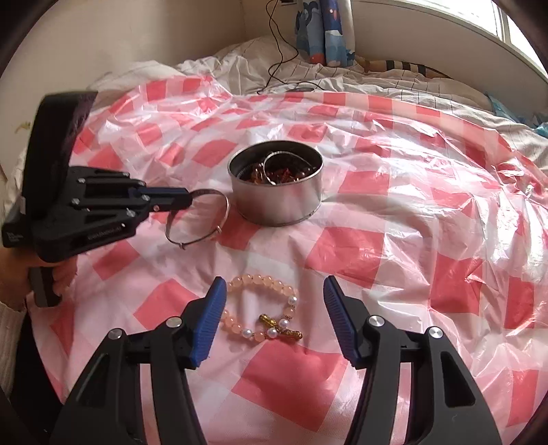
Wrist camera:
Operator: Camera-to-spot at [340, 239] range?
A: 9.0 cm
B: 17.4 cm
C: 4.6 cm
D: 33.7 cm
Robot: B: 17.4 cm
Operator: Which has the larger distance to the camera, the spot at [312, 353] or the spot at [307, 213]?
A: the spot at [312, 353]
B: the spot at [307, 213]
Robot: B: the spot at [307, 213]
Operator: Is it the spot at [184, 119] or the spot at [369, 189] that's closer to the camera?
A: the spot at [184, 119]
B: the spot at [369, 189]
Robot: B: the spot at [369, 189]
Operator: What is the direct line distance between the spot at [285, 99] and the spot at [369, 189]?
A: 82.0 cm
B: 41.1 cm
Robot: B: 41.1 cm
